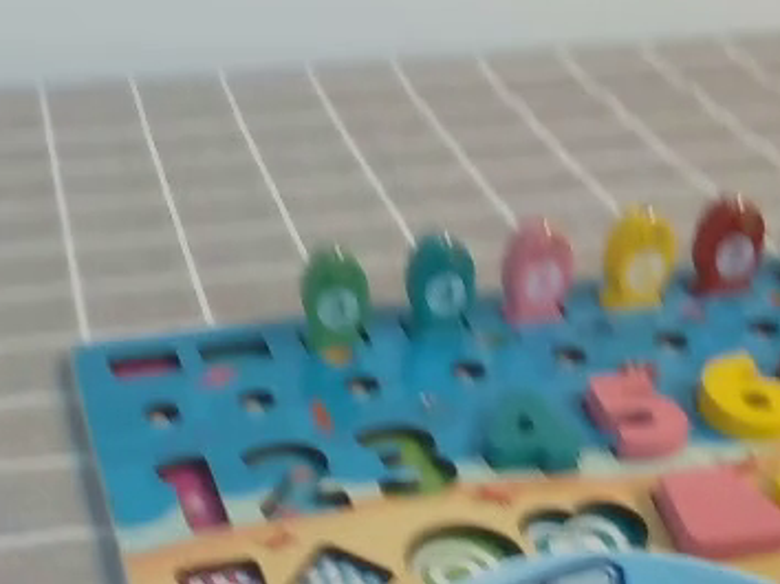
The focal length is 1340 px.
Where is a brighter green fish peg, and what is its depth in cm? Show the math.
Pixel: (331, 285)
Opposite edges: (336, 247), (336, 360)
Size in the image = 360 − 247 = 113 px
Real size ≈ 4.0 cm
Depth = focal length × real size / size in the image = 1340 × 4.0 / 113 = 47.4 cm
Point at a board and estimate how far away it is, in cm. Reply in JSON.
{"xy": [298, 494], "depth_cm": 41.1}
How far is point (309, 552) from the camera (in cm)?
38.9
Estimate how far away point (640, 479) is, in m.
0.413
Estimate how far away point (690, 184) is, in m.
0.612
